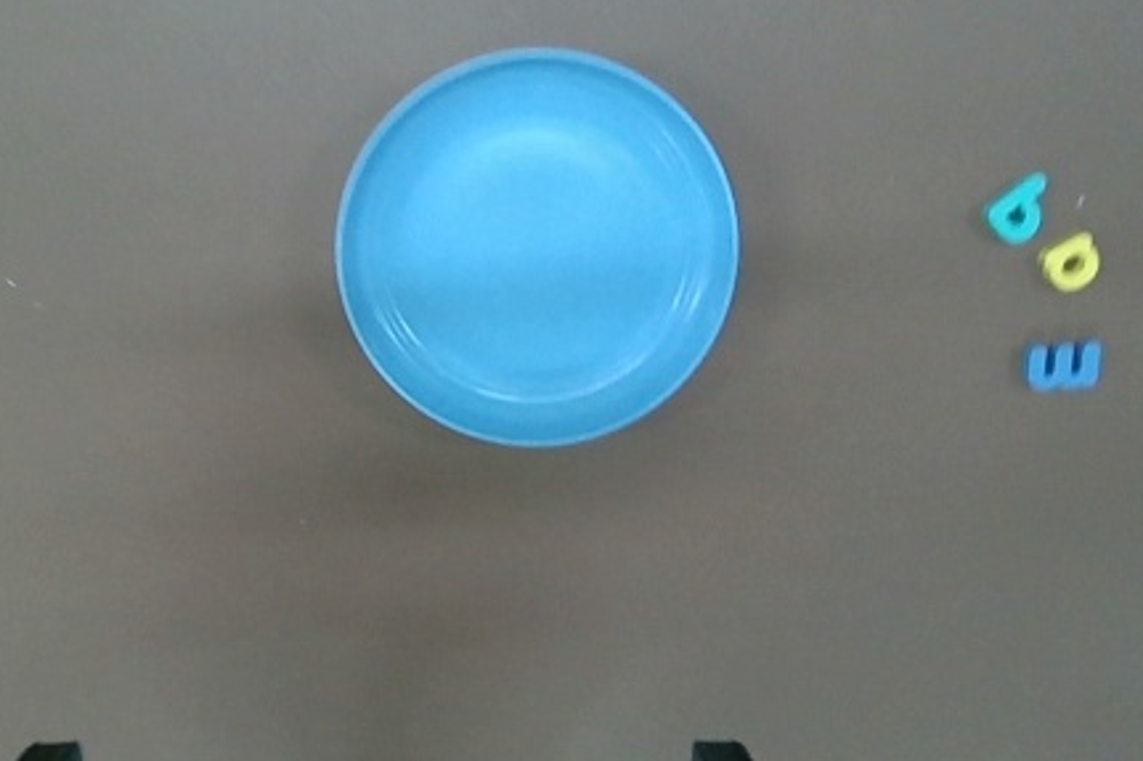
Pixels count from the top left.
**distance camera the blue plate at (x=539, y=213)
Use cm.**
52.0

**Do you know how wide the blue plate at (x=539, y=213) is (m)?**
0.196

